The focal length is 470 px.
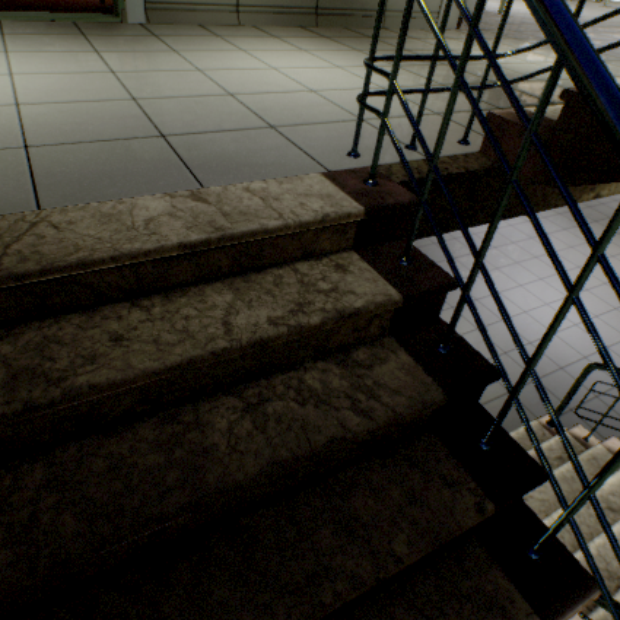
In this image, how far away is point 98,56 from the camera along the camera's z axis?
2.69m

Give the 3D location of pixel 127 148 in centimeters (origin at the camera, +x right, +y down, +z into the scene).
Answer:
(-70, -62, 171)

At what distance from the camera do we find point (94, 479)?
1100 millimetres

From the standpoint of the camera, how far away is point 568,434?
5056 mm

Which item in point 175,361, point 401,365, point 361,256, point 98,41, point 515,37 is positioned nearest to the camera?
point 175,361

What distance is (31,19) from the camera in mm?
3261

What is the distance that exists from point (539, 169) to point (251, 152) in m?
1.16

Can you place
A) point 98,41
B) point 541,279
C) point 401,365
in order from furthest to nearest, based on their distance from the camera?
point 541,279 → point 98,41 → point 401,365

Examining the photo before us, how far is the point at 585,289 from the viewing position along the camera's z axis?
7.86m

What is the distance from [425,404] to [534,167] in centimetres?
115

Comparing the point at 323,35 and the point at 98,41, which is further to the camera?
the point at 323,35

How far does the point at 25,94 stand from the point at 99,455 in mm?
1814

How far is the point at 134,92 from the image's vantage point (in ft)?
7.32

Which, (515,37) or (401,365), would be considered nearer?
(401,365)

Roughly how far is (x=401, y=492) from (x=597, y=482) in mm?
486

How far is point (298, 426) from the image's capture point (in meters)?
1.29

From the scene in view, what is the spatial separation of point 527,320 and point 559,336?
1.50 feet

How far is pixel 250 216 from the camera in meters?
1.42

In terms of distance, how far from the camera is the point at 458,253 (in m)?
8.26

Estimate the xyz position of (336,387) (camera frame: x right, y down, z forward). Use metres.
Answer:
(0.07, 0.23, 1.41)

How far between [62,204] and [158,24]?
10.3 feet

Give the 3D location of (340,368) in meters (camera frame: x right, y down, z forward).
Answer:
(0.09, 0.18, 1.47)

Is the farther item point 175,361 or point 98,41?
point 98,41
